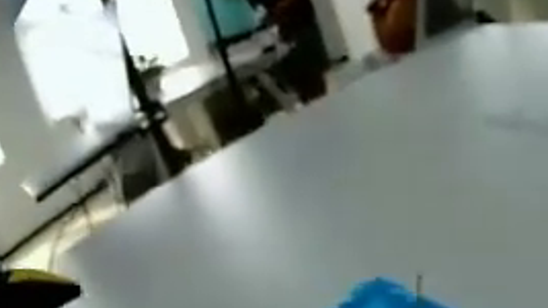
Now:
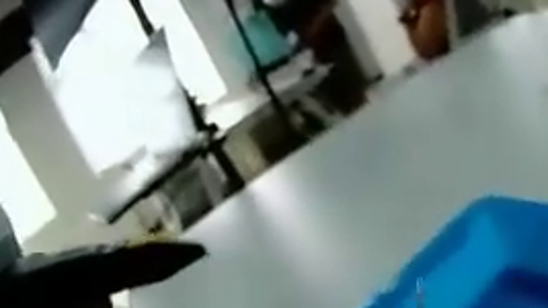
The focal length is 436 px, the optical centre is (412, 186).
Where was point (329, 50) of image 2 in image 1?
[295, 28]
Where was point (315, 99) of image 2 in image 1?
[271, 77]
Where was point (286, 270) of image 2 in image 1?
[192, 288]
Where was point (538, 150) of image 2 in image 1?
[471, 198]
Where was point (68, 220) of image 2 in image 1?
[17, 168]
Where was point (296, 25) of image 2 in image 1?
out of view
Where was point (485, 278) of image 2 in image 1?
out of view
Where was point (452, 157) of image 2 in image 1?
[381, 186]
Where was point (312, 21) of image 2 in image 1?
out of view
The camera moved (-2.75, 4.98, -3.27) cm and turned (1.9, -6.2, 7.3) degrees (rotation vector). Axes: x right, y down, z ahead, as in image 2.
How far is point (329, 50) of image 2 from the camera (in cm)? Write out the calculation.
In image 1: (295, 28)
Lens distortion: too large to triangulate
Depth by eye ~ 244.8 cm
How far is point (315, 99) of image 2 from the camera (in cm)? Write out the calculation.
In image 1: (271, 77)
Lens distortion: too large to triangulate
Depth by eye ~ 233.1 cm
